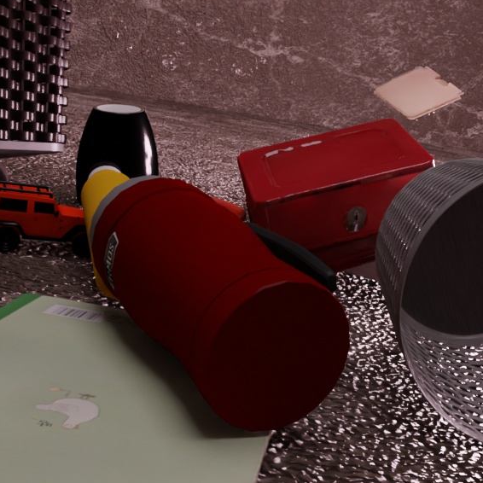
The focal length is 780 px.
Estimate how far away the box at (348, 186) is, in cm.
68.1
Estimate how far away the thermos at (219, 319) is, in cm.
44.6
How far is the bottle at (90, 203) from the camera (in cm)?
58.9
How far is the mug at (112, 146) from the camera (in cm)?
84.2
